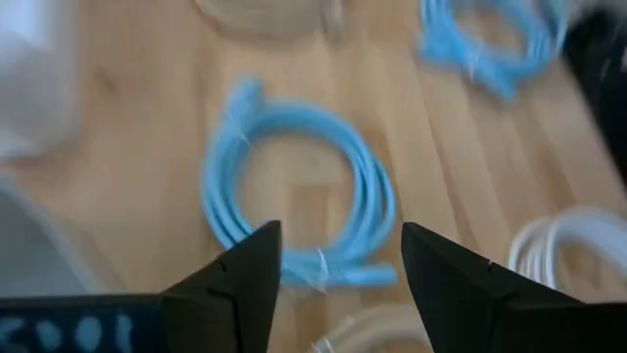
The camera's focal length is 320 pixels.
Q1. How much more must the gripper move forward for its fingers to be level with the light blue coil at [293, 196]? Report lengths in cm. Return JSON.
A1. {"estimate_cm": 11.0}

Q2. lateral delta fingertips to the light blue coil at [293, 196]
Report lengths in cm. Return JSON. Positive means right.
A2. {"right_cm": -2.7}

